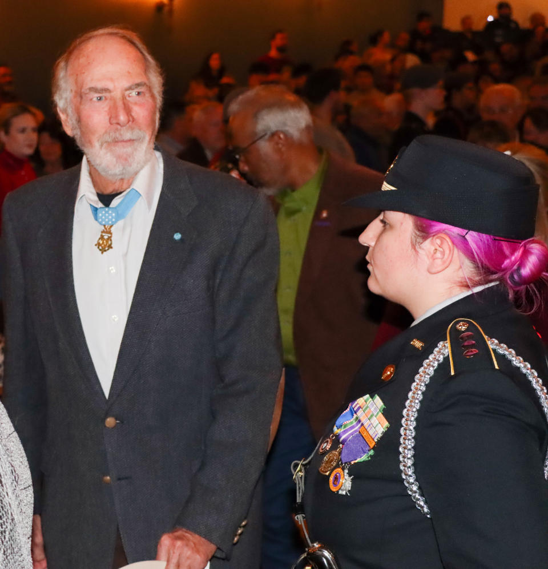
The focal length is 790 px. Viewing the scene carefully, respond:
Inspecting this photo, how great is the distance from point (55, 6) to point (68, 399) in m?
9.83

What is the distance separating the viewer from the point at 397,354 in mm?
1481

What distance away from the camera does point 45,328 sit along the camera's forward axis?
76.7 inches

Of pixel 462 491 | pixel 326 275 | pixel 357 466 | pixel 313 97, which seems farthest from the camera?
pixel 313 97

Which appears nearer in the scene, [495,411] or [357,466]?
[495,411]

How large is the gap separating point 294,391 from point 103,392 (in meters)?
1.41

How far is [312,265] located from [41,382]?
120cm

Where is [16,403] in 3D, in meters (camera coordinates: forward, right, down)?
(2.00, -0.66, 0.30)

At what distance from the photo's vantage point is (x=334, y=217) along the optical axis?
115 inches

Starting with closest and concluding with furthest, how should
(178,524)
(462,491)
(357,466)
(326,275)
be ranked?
1. (462,491)
2. (357,466)
3. (178,524)
4. (326,275)

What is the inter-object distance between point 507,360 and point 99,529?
1.12 meters

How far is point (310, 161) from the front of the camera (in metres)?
3.14

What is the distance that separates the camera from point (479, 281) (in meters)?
1.42

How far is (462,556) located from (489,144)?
289 centimetres

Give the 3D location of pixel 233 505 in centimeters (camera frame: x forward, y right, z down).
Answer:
(183, -9, 52)

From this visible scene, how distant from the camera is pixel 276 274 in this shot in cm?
196

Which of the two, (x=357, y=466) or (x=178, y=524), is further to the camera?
(x=178, y=524)

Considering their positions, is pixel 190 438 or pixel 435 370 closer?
pixel 435 370

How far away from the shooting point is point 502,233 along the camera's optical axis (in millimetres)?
1382

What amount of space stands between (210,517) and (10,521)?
3.05 ft

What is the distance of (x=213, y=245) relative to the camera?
1.88m

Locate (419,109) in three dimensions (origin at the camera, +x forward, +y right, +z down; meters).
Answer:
(5.53, 1.03, -1.23)

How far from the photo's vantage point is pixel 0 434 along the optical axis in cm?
99
